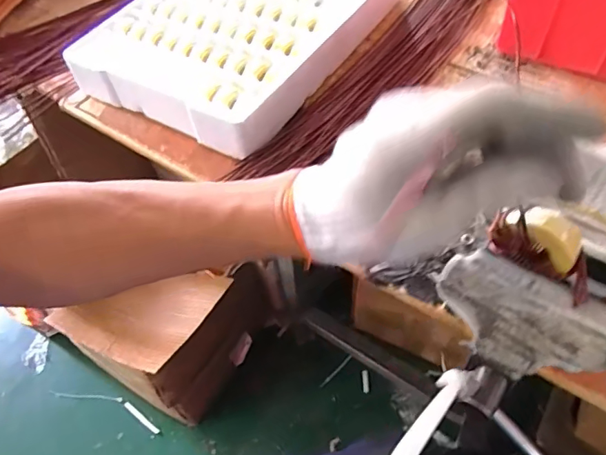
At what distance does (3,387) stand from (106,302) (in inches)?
19.94

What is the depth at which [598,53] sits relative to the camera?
0.590 meters

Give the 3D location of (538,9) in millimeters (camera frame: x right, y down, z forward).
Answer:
(272, -254, 581)

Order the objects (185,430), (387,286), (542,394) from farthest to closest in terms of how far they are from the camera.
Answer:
1. (185,430)
2. (542,394)
3. (387,286)

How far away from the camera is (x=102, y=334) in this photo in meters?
0.894

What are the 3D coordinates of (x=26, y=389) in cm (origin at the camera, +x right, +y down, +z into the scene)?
(-69.4, 40.6, 119.8)

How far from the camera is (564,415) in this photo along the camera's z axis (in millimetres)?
1001

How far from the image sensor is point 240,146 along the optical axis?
0.555m

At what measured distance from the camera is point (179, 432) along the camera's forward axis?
44.21 inches

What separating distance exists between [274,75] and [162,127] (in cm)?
15.8

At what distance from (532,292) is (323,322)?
845 millimetres

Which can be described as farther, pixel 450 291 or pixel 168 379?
pixel 168 379

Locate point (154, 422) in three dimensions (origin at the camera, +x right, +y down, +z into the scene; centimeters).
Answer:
(-35.0, 45.5, 113.3)

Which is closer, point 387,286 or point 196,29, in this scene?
point 387,286

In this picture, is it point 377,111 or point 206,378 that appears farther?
point 206,378

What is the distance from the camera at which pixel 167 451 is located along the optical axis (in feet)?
3.630

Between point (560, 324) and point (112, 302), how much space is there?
32.82 inches

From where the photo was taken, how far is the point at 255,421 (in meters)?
1.140

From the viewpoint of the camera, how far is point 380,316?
1.173 metres

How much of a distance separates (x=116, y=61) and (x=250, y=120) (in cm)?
21.4

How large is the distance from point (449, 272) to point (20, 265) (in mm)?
271

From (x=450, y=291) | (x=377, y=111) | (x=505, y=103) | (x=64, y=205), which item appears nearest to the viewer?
(x=505, y=103)

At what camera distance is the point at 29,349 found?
1260mm
